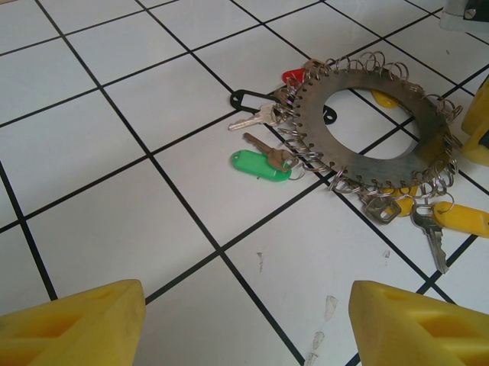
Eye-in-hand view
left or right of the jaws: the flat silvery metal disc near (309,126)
With respect to the fingers, the flat silvery metal disc near (309,126) is located on the right.

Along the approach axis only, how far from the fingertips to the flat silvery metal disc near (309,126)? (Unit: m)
In the gripper's forward direction, the gap from the tips to the flat silvery metal disc near (309,126) measures 0.191m.

